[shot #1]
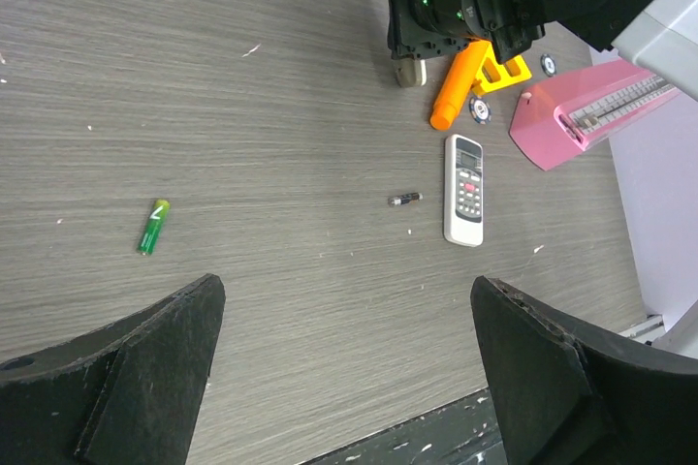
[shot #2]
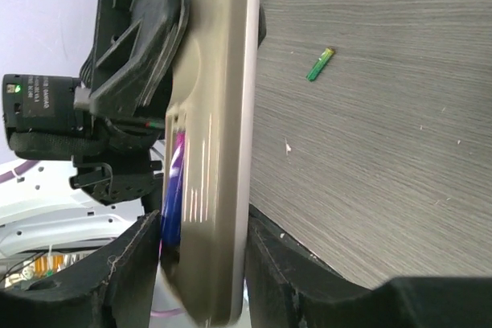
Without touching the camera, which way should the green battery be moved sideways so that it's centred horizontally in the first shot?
right
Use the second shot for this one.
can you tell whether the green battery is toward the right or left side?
right
